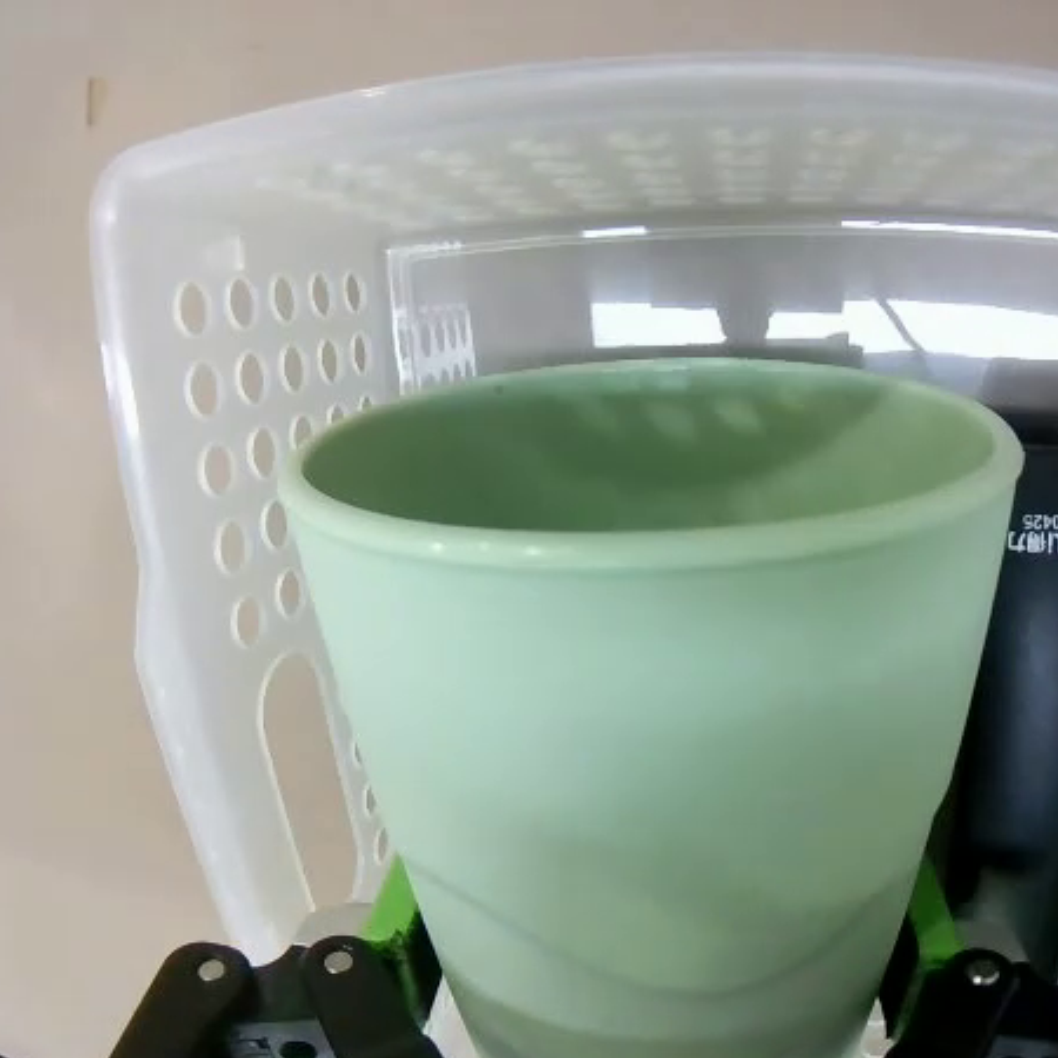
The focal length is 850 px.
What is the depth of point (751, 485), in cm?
12.1
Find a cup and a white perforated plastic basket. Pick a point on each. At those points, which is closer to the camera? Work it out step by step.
Cup: at (654, 610), depth ≈ 6.0 cm
White perforated plastic basket: at (1009, 233), depth ≈ 14.0 cm
Compare the depths: 6.0 < 14.0
Closer: cup
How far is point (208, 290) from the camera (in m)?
0.108
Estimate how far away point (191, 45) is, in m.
0.148
